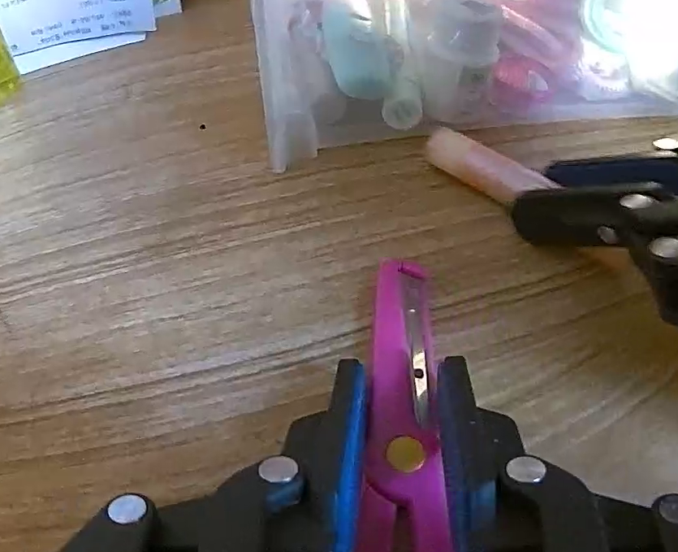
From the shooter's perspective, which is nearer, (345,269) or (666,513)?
(666,513)

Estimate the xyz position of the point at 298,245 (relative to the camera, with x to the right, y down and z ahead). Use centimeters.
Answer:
(-1.3, -1.0, 16.3)

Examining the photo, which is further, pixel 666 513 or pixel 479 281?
pixel 479 281

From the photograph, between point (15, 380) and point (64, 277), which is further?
point (64, 277)

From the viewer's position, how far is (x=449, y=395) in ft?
0.326

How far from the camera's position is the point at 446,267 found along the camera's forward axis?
0.156m

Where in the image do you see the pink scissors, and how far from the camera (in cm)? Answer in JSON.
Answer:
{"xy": [401, 342], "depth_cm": 13.2}

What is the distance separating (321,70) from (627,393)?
0.140 meters

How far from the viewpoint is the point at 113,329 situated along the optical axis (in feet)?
0.475

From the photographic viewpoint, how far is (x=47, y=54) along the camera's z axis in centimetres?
24.7

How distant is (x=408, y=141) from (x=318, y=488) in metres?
0.148

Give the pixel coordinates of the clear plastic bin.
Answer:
[275,82]

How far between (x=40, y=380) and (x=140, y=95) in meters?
0.148

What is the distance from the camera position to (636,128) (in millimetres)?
201

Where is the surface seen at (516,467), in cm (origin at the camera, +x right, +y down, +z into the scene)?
(2.9, 3.2, 7.5)

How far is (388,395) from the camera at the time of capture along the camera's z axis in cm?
12.1

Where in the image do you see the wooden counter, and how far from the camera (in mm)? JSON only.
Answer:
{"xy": [97, 277], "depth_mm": 157}

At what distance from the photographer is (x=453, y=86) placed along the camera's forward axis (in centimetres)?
17.3

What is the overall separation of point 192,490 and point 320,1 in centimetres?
14.0

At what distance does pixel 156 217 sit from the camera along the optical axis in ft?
0.564
